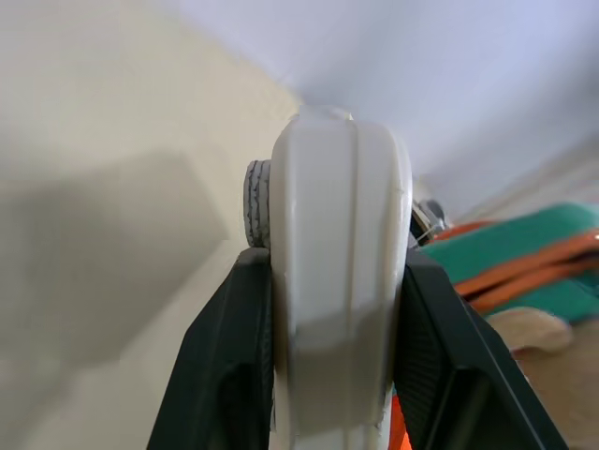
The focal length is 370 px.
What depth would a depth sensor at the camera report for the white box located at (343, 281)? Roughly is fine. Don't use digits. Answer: Seventy-one millimetres
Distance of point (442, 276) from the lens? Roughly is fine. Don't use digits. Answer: Seventy-four millimetres
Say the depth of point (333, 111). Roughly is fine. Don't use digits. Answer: Eighty-four millimetres
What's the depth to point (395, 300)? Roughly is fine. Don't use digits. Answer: Seventy-two millimetres
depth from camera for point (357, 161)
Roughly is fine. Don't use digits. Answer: Seventy-one millimetres
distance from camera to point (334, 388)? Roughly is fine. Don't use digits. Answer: Seventy-seven millimetres
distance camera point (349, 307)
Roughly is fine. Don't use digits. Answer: Seventy-two millimetres
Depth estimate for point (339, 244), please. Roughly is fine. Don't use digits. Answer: Seventy millimetres
